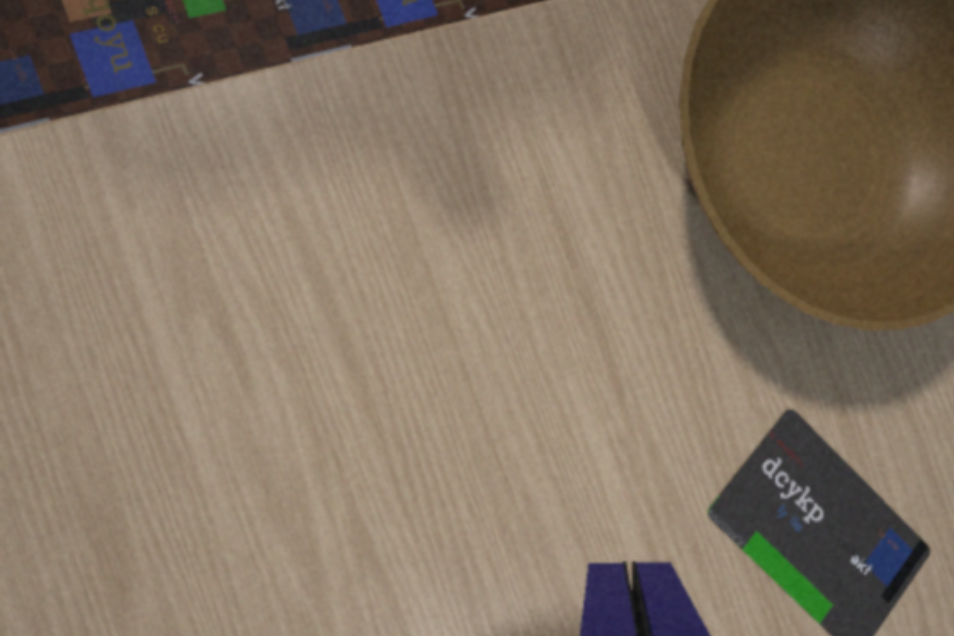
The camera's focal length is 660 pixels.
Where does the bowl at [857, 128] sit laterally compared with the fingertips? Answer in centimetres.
right by 10 cm
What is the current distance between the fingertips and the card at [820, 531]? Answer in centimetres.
15 cm
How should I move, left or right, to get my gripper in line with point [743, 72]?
right
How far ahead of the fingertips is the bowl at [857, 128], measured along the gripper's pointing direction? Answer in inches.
6 in
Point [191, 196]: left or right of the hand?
left
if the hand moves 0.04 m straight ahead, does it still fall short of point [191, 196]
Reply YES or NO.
YES
